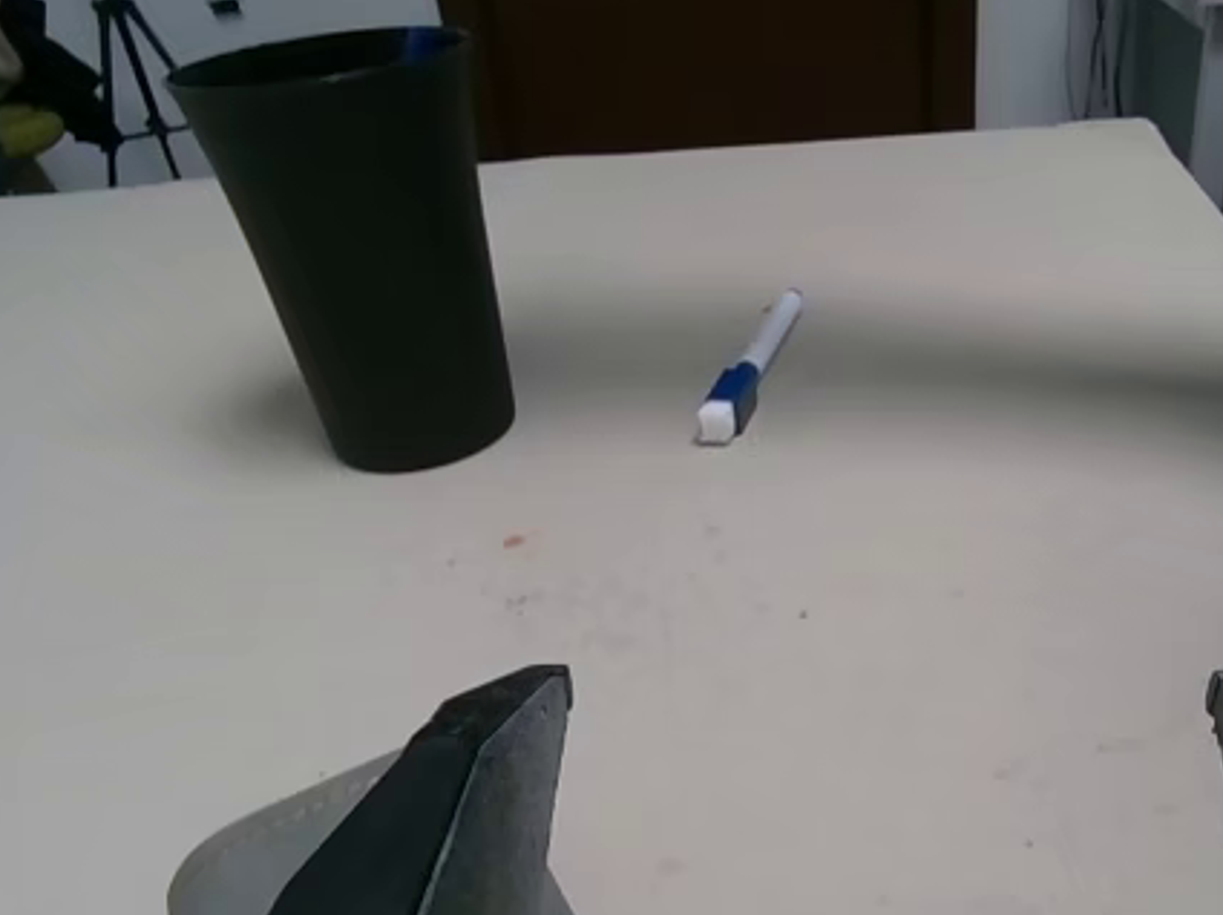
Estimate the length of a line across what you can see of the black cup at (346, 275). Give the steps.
True size ~ 13.3 cm
Opposite edges: (316, 39), (371, 470)
Size in pixels = sqrt((371 - 316)**2 + (470 - 39)**2) = 434 px
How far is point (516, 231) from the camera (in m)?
0.547
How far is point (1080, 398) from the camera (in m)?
0.354
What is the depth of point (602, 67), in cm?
192.8
